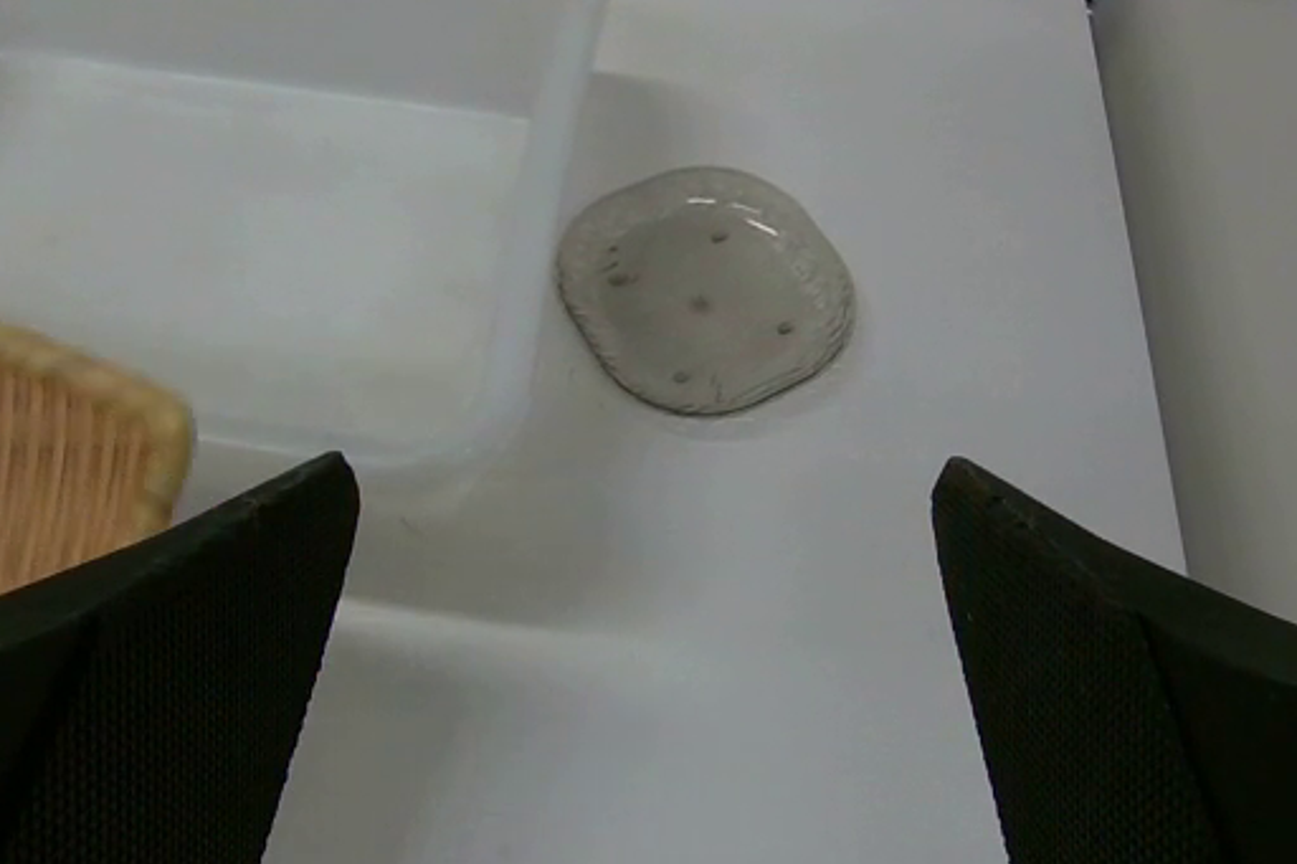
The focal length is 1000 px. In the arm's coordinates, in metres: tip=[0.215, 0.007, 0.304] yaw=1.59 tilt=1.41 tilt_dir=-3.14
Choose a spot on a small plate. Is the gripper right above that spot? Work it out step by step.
Small plate: pixel (705, 290)
Going straight down, the gripper lands at: (614, 769)
Gap right in the image: about 0.039 m
Gap up in the image: about 0.235 m
Image right, in the arm's axes = (cos(yaw), sin(yaw)) = (cos(1.59), sin(1.59)) = (-0.019, 1.000)
Image up, in the arm's axes = (-sin(yaw), cos(yaw)) = (-1.000, -0.019)
Move = gap right * image right + gap up * image up = 0.039 * (-0.019, 1.000) + 0.235 * (-1.000, -0.019) = (-0.236, 0.035) m
Goal = tip + move = (0.215, 0.007) + (-0.236, 0.035) = (-0.021, 0.042) m
Distance to move = sqrt((-0.236)^2 + 0.035^2) = 0.239 m
Lined up (within 0.02 m)? 0.239 >= 0.02, so no
